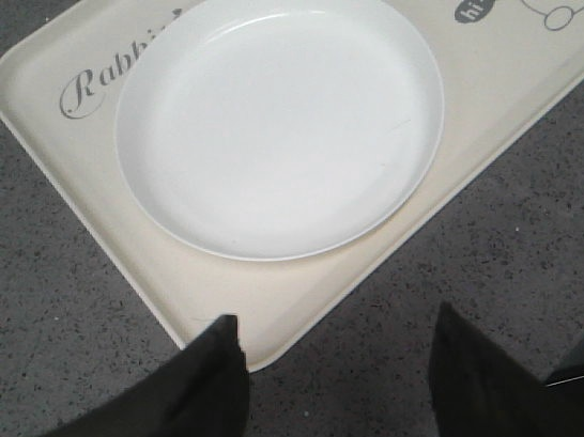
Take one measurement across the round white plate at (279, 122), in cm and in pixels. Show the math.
Actual size ≈ 18.3 cm
Opposite edges: (116, 129), (441, 129)
Size in pixels = 441 − 116 = 325 px
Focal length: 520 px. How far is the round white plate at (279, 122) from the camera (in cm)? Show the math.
Depth = focal length × actual size ÷ size in pixels = 520 × 18.3 ÷ 325 = 29.3 cm
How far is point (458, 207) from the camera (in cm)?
28.7
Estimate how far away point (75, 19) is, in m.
0.353
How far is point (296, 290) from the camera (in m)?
0.275
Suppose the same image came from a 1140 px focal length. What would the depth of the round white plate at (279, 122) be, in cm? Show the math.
Depth = focal length × actual size ÷ size in pixels = 1140 × 18.3 ÷ 325 = 64.2 cm
